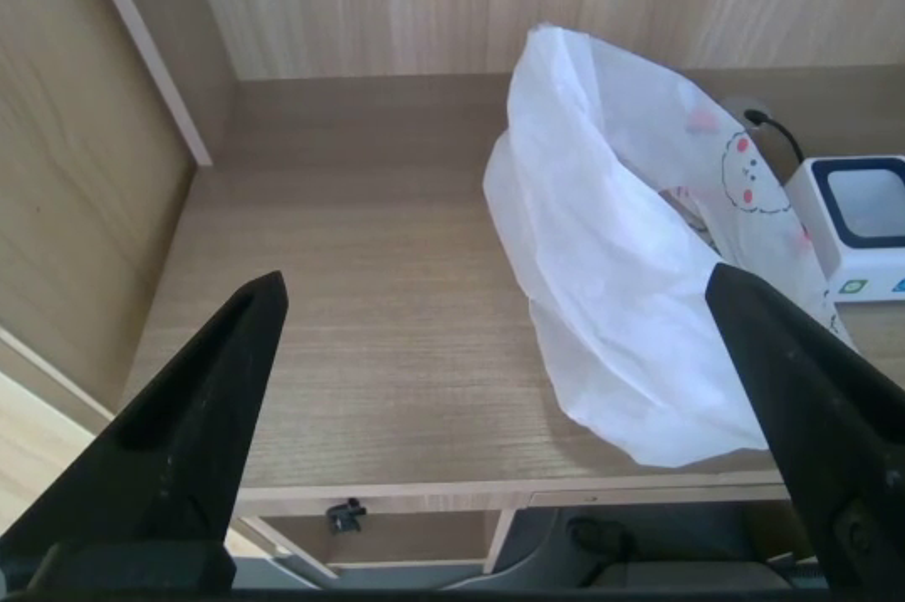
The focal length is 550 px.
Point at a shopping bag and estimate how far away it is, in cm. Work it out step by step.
Pixel: (620, 250)
Opposite edges: (580, 33), (734, 450)
Apparent size = sqrt((734 - 580)^2 + (450 - 33)^2) = 445 px
Real size ≈ 31.0 cm
Distance = focal length * real size / apparent size = 550 * 31.0 / 445 = 38.3 cm
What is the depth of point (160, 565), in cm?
6.4
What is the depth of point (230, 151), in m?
0.568
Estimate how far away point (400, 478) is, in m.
0.385
